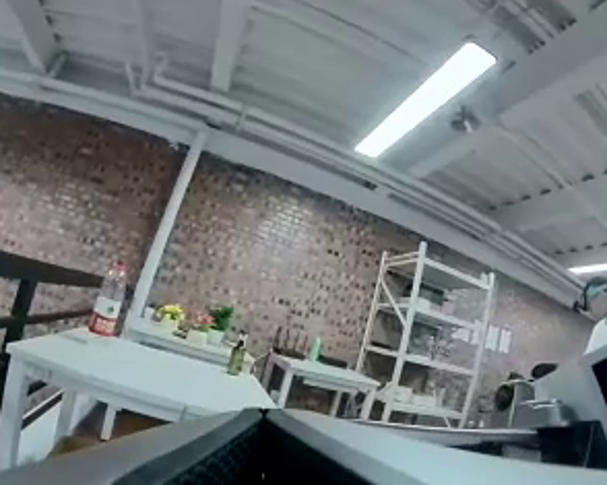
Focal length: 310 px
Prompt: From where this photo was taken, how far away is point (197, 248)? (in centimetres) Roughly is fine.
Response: 260cm

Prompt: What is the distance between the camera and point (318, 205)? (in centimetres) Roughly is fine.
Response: 307cm

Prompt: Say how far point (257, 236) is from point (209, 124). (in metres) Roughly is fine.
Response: 1.20m

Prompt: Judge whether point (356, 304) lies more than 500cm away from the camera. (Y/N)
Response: N

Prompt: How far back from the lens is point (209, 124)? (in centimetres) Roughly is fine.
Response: 286cm

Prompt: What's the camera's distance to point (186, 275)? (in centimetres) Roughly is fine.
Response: 252cm

